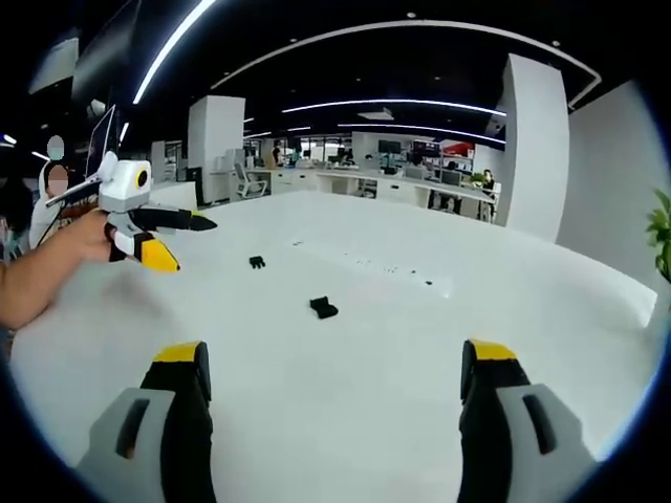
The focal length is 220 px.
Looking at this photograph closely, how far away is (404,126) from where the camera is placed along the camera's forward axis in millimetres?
4763

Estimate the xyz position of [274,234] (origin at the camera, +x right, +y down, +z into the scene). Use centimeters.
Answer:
(-12.3, -3.2, 44.0)

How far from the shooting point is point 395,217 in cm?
60.9

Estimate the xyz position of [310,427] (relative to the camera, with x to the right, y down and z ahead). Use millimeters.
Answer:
(-15, 113, 107)

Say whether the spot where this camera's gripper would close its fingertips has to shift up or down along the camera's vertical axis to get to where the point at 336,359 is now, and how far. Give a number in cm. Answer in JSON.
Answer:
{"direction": "down", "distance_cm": 3.4}

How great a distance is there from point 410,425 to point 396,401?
2.3 centimetres

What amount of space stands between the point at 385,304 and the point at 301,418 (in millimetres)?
155

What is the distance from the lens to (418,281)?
0.284 meters

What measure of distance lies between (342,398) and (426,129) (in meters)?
5.979

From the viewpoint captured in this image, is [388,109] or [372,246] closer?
[372,246]

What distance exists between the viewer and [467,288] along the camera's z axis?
26.4cm

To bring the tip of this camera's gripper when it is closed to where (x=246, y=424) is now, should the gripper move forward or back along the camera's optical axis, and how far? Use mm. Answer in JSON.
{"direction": "back", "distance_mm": 26}

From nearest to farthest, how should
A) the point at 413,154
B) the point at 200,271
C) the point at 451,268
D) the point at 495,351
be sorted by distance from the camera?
1. the point at 495,351
2. the point at 200,271
3. the point at 451,268
4. the point at 413,154

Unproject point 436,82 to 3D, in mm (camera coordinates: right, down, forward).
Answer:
(1766, -2903, 2688)

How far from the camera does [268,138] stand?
5.163m

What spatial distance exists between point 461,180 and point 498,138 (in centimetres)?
242.7

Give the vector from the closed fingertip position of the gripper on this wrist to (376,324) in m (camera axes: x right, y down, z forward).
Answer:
(0.030, 0.018, 0.079)

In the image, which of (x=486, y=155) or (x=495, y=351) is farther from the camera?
(x=486, y=155)

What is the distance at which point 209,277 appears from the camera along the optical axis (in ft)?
0.879

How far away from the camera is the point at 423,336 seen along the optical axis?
187 mm

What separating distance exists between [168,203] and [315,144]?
4.288 metres

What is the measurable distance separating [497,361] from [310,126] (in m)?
5.779

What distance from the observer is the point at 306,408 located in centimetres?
12.1

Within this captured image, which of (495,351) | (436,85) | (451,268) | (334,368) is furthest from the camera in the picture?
(436,85)

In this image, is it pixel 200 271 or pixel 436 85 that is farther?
pixel 436 85

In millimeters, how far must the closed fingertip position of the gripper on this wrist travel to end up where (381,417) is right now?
62

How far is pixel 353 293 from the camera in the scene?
255 mm
